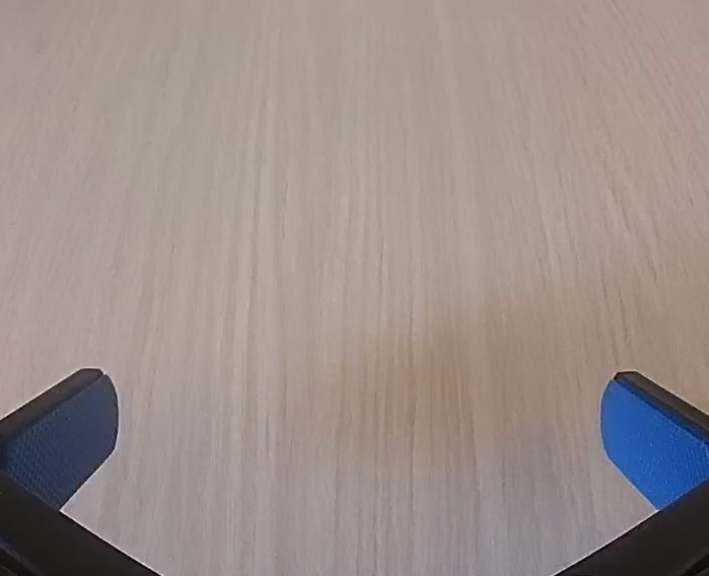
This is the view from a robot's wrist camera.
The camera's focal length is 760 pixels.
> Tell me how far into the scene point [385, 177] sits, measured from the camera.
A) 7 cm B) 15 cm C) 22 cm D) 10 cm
C
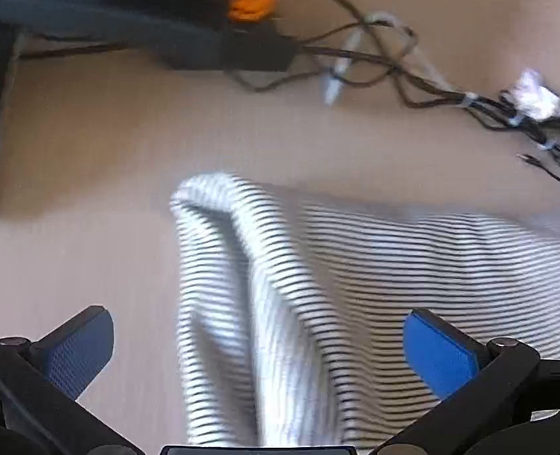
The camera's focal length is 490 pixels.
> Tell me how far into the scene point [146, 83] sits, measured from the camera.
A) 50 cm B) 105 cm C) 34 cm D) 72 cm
C
